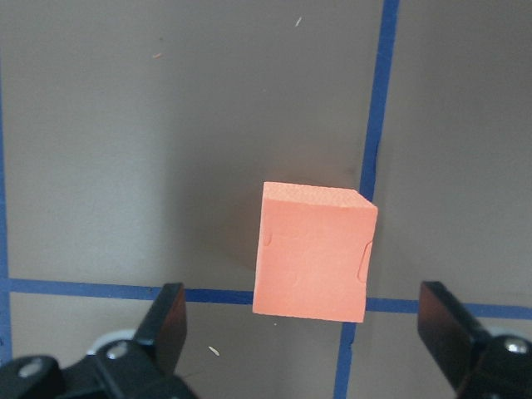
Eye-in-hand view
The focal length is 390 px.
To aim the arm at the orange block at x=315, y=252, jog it 0.4 inches right and 0.1 inches up.
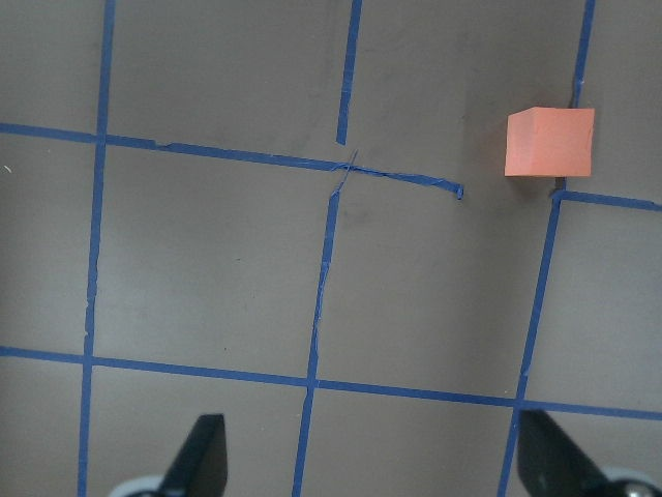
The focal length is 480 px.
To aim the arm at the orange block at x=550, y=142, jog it 7.3 inches right and 5.0 inches up.
